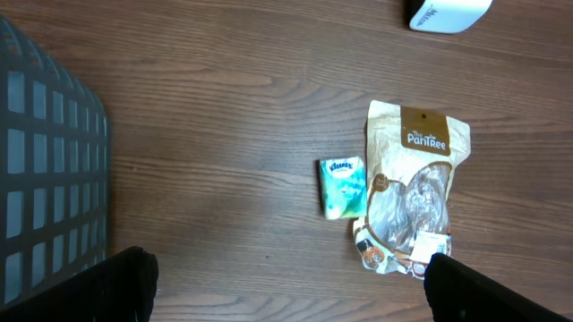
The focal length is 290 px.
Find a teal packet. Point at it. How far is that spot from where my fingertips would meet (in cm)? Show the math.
Where the fingertips would meet: at (285, 264), depth ~ 9.5 cm
Teal packet: at (343, 171), depth ~ 36.1 cm
Ahead = object depth - fingertip depth = 36.1 - 9.5 = 26.6 cm
Right of the fingertips ~ 6.9 cm
Down from the fingertips ~ -2.2 cm
Straight-line distance = sqrt(ahead**2 + right**2 + down**2) = sqrt(26.6**2 + 6.9**2 + (-2.2)**2) = 27.6 cm
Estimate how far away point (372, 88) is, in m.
0.40
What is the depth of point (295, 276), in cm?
38.1
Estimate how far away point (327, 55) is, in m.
0.40
